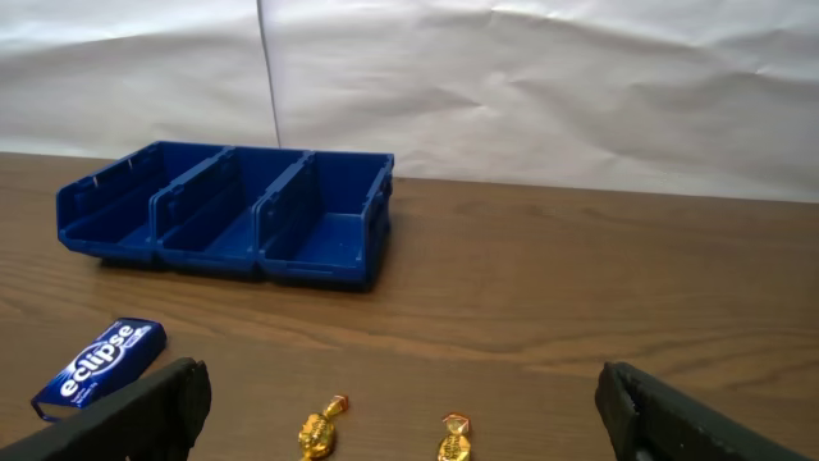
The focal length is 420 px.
- Relative to the point where the closed fingertips meet, find the position of the gold-wrapped candy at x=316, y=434 along the camera axes x forward, y right, z down. Give the answer in inches.
= (6.2, -2.2, 3.6)
